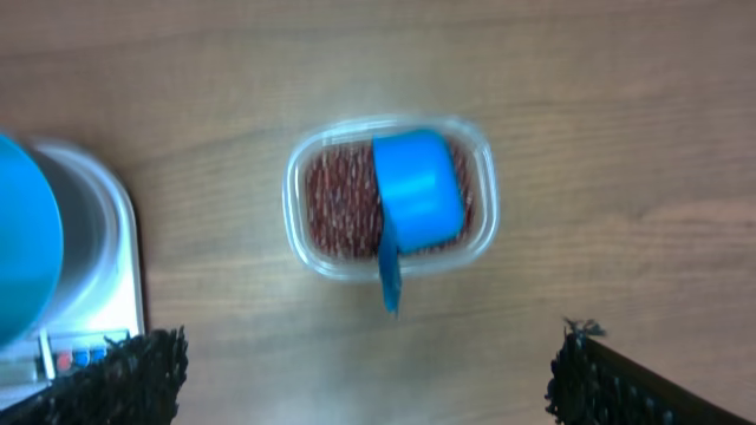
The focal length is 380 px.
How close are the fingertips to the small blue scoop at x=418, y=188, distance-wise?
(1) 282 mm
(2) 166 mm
(2)
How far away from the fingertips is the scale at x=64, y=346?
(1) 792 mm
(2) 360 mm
(2)
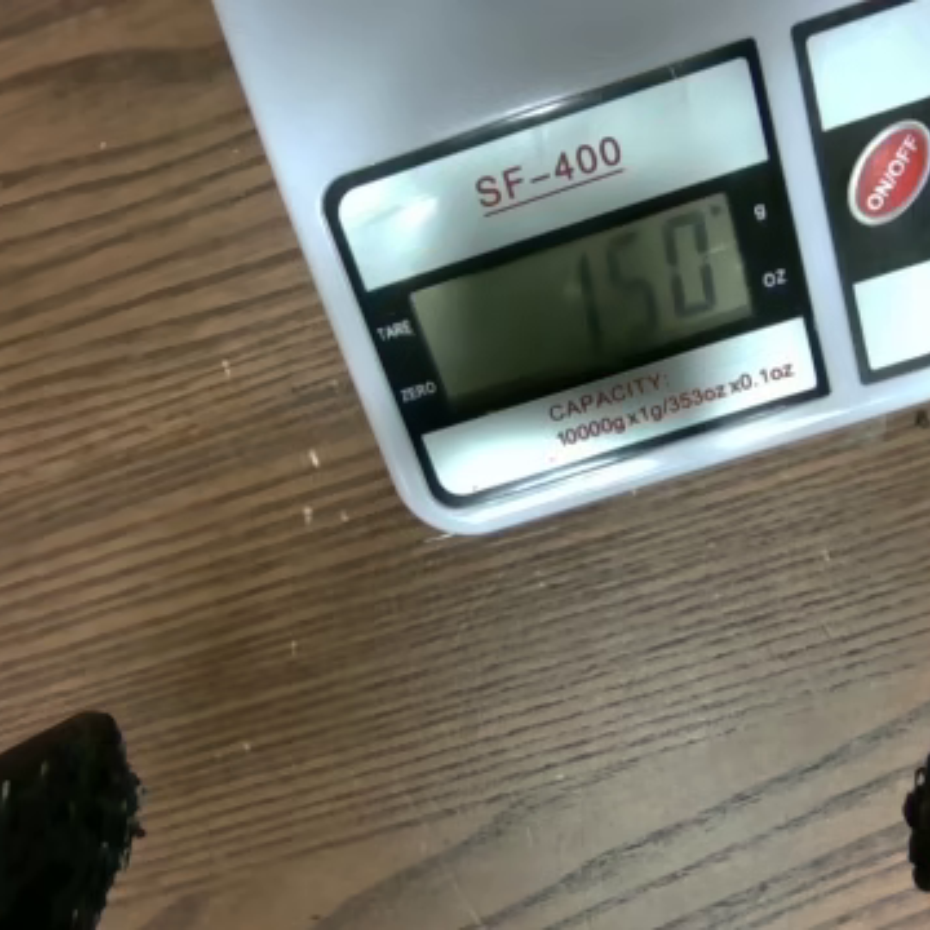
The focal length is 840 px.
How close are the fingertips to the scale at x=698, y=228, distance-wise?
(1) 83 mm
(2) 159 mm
(1)
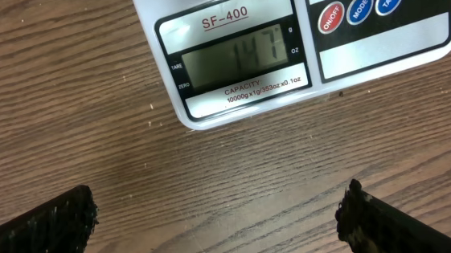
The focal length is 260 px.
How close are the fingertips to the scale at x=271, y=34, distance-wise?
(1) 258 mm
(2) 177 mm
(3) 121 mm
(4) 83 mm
(4)
